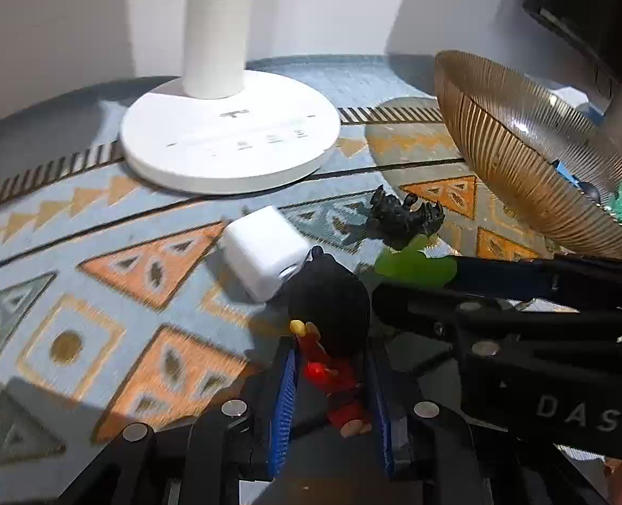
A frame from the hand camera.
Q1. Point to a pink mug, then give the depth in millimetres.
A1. Not in view

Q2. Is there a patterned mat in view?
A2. Yes

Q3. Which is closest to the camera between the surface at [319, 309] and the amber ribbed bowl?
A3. The surface at [319, 309]

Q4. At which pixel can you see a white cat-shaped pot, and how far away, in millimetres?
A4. No white cat-shaped pot visible

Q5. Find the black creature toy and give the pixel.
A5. [404, 220]

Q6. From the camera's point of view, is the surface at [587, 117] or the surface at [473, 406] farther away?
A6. The surface at [587, 117]

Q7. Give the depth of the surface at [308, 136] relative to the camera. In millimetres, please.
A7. About 204 millimeters

